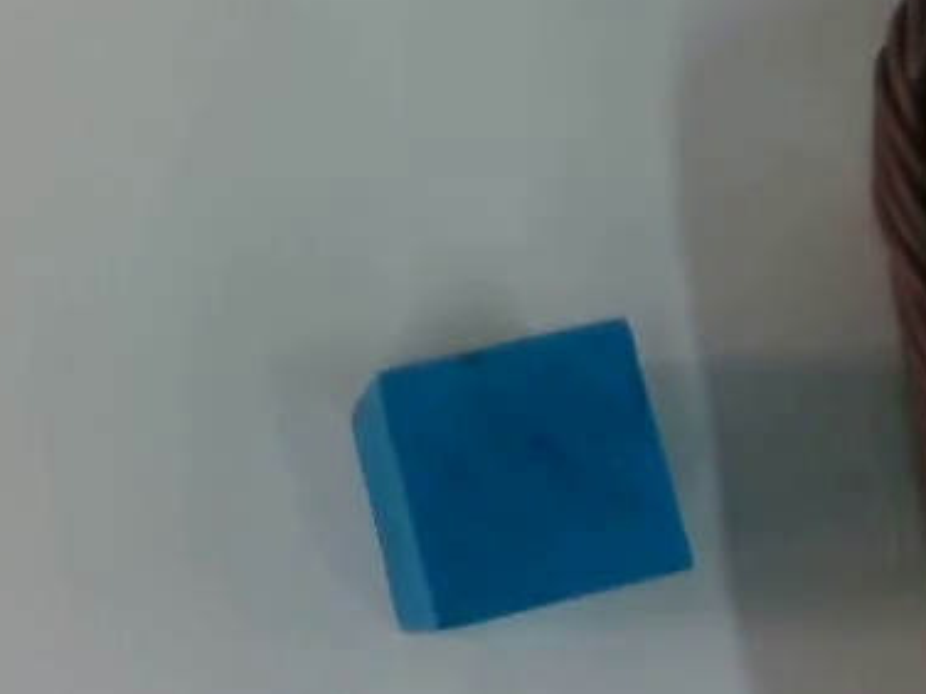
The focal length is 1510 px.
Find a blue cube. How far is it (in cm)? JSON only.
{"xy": [528, 478], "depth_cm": 27.3}
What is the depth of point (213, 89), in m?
0.327
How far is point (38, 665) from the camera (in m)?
0.299
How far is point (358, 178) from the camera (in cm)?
32.8
